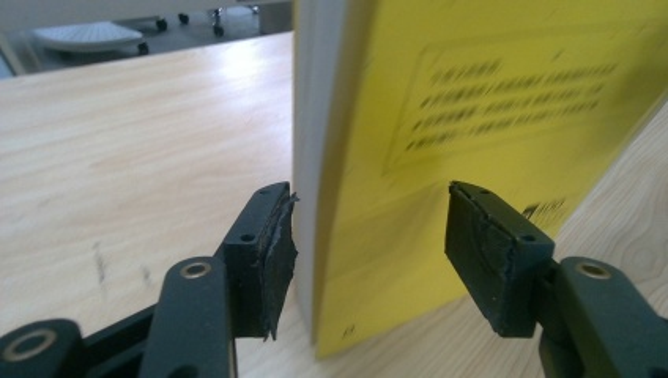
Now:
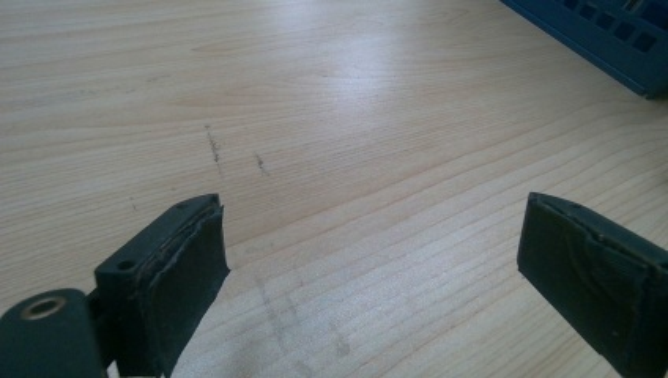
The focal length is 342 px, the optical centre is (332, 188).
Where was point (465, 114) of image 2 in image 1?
hidden
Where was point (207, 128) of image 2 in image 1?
[95, 247]
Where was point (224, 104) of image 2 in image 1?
[116, 219]
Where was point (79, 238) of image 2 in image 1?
out of view
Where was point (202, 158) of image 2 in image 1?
[86, 281]
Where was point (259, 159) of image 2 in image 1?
[145, 272]
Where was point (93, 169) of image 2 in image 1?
out of view
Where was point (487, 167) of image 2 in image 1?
hidden
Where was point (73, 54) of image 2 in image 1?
out of view
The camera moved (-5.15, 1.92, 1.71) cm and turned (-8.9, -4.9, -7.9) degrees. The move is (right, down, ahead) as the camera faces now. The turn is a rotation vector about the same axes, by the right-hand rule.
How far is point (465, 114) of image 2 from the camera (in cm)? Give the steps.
Match in image 1: hidden, so can't triangulate
Depth by eye ≈ 22.9 cm
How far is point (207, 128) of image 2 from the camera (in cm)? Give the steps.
Match in image 1: (95, 247)
Lens distortion: small
With the camera's turn undone = (95, 247) rotated by (8.9, 4.9, 7.9) degrees = (136, 163)
Disparity in x = 136 − 207 = -71 px
Pixels from centre = 136 − 332 = -196 px
Depth = (focal length × move right − pixels from centre × move ahead) ÷ disparity = (342 × (-5.15) − (-196) × 1.71) ÷ (-71) = (-1761.3 − (-335.16)) ÷ (-71) = -1426.14 ÷ (-71) = 20.1 cm
